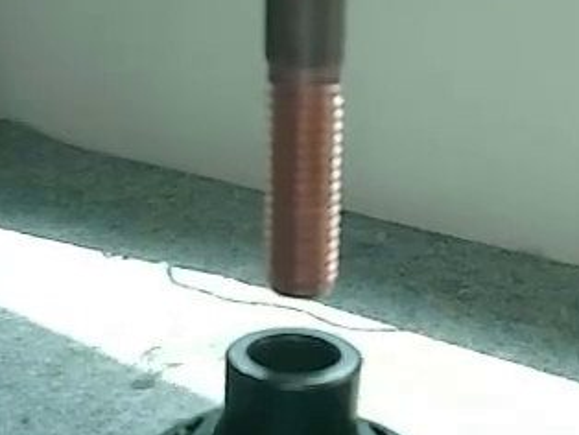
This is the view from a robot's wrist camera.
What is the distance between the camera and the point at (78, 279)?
approx. 489 mm
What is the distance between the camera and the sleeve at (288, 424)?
approx. 110 mm
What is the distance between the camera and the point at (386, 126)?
approx. 535 mm
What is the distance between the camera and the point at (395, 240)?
approx. 524 mm
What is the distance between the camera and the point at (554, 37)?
approx. 453 mm
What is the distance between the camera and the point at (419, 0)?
approx. 493 mm
